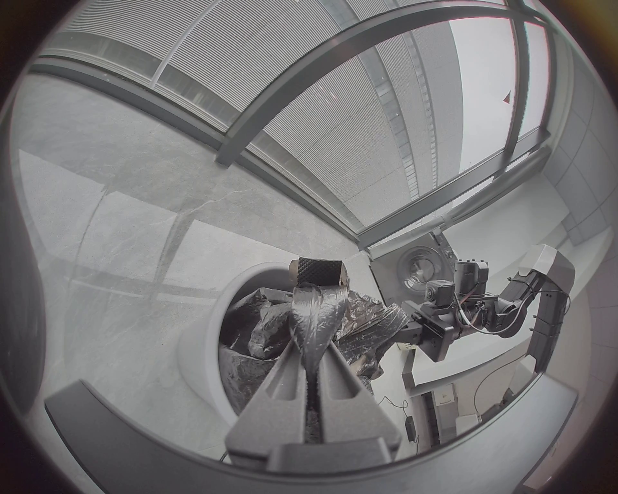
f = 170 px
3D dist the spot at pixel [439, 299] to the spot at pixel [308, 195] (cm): 97
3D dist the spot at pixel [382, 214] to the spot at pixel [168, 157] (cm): 155
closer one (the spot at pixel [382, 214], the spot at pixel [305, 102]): spot at pixel [305, 102]
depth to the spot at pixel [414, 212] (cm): 136
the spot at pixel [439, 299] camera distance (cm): 18
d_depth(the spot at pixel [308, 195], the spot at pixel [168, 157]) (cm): 67
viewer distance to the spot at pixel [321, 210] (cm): 111
